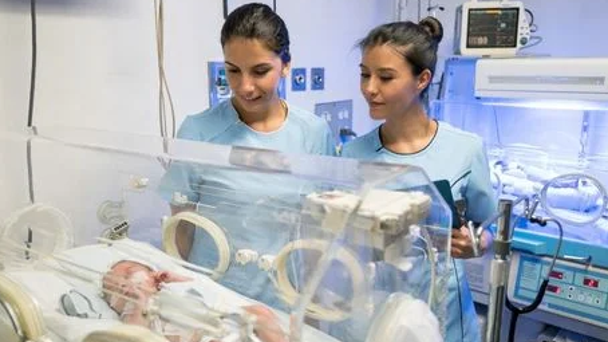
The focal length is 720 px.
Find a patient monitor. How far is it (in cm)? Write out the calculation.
Position in the image: (490, 26)
Endpoints: (456, 28), (528, 23)
Apparent size = √((528 - 456)² + (28 - 23)²) = 72 px
Actual size ≈ 24.1 cm
Depth = focal length × actual size / apparent size = 720 × 24.1 / 72 = 241.0 cm
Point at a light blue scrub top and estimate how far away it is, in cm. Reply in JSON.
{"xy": [468, 187], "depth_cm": 189.9}
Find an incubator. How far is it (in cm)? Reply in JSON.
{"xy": [588, 255], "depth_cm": 210.6}
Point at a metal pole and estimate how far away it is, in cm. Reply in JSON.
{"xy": [492, 338], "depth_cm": 168.3}
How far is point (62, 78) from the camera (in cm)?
205.3
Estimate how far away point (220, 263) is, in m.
1.69
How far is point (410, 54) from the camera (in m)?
1.83
